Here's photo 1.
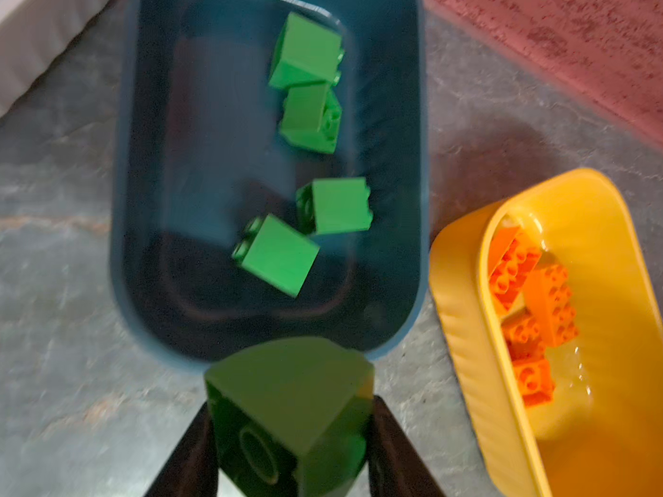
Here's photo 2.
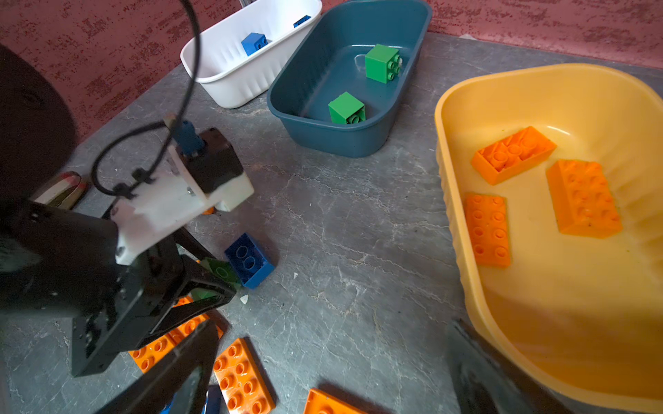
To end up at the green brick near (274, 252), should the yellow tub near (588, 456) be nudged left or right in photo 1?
Left.
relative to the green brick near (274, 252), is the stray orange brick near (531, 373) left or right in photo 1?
Right.
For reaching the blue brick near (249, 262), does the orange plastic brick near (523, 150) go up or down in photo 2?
Down.
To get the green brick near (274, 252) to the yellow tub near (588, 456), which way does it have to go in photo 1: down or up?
Down.
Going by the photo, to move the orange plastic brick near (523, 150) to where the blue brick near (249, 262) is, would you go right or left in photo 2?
Left.
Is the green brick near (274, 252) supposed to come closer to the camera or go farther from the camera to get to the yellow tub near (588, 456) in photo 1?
Farther.
